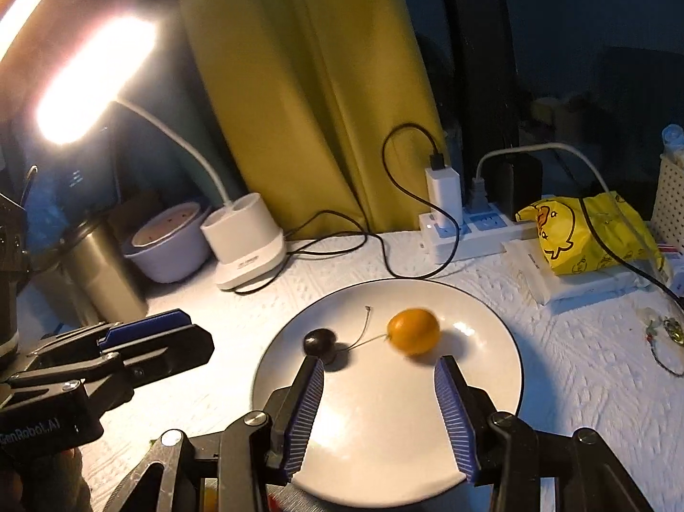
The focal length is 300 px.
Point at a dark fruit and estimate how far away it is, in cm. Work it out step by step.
Pixel: (320, 340)
Opposite edges: (302, 345), (334, 346)
Size in pixels = sqrt((334 - 302)^2 + (346 - 345)^2) = 32 px
Real size: about 2.4 cm
Depth = focal length * real size / size in pixels = 300 * 2.4 / 32 = 22.5 cm
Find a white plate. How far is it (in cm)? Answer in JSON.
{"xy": [378, 446], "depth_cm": 16.0}
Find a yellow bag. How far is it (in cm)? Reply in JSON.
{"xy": [569, 248], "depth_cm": 20.7}
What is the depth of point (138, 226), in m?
0.36
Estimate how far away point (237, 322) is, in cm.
28.1
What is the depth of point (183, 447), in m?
0.06
